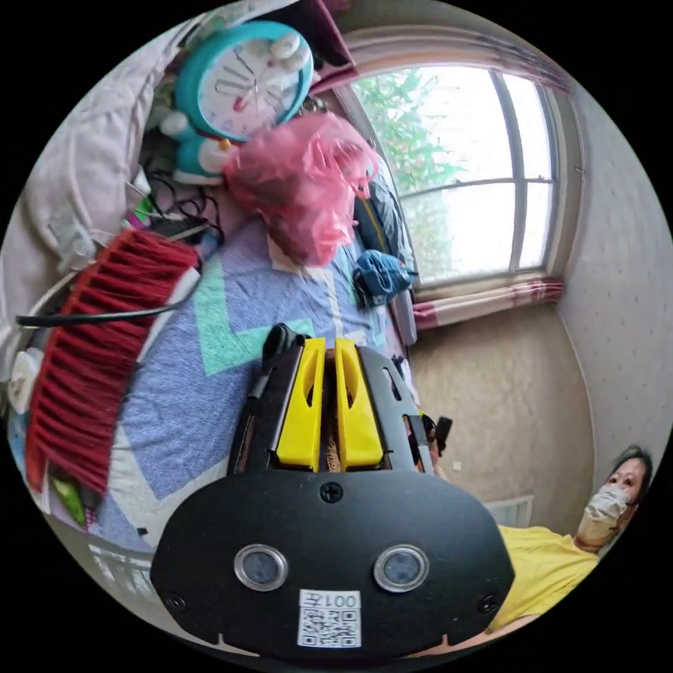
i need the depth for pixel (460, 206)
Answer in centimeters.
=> 171.0 cm.
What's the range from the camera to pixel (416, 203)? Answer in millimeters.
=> 1793 mm.
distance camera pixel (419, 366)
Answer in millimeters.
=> 2935 mm.
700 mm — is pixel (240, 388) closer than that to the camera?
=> Yes.
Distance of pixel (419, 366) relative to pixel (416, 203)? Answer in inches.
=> 90.1 in.
